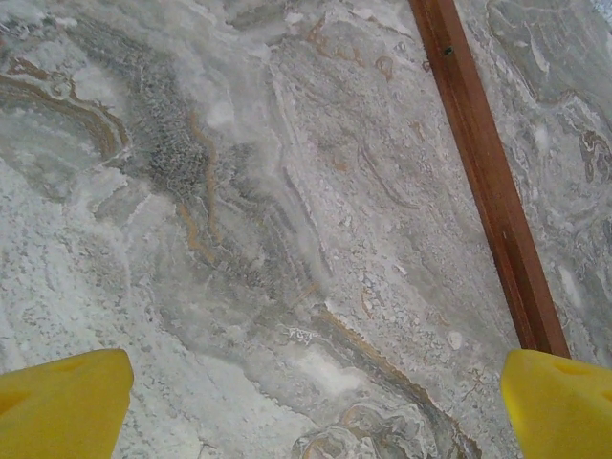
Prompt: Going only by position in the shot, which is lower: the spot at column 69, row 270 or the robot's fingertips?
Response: the robot's fingertips

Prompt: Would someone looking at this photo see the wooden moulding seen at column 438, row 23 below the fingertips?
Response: no

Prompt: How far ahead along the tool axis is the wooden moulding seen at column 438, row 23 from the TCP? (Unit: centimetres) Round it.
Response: 20

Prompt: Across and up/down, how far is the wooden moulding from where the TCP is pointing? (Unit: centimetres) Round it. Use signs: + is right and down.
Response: [8, -9]

